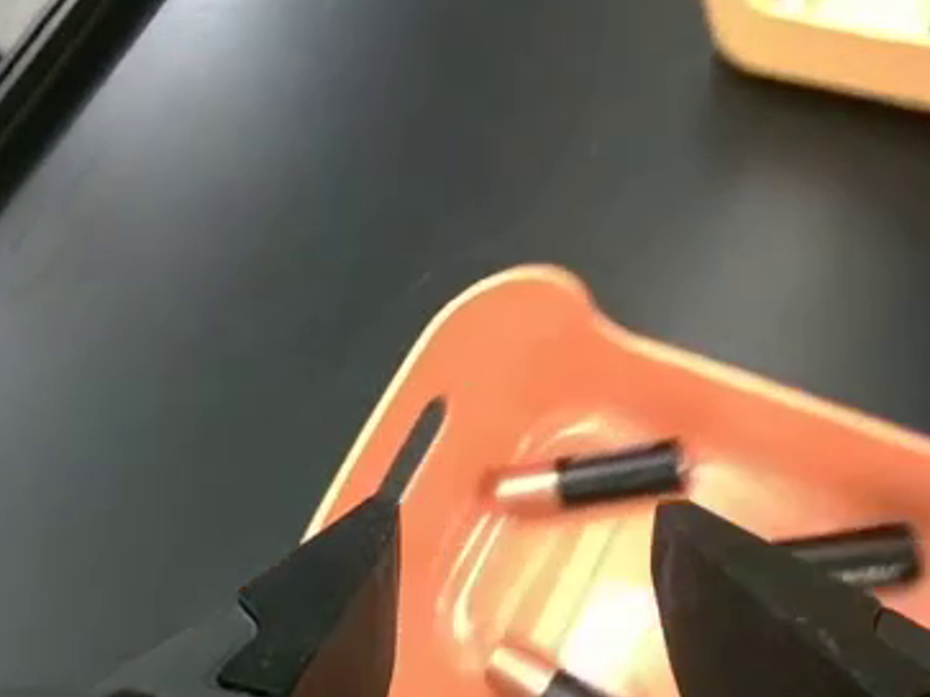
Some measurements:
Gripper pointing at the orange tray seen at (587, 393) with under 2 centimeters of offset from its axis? nope
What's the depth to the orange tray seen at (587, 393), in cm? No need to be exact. Estimated at 22 centimeters.
